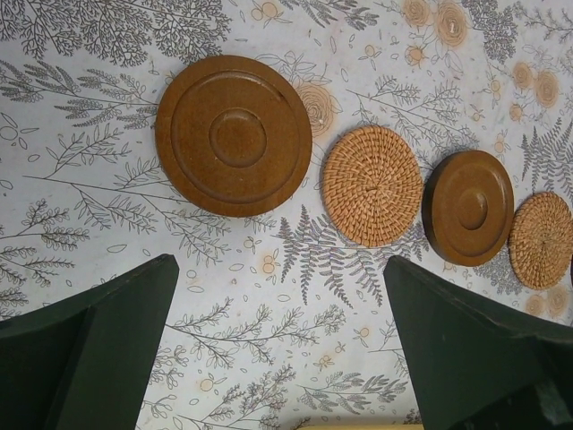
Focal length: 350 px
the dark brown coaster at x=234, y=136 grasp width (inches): 4.2
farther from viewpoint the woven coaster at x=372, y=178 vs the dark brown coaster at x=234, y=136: woven coaster
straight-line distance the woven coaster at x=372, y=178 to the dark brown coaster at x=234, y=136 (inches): 4.6
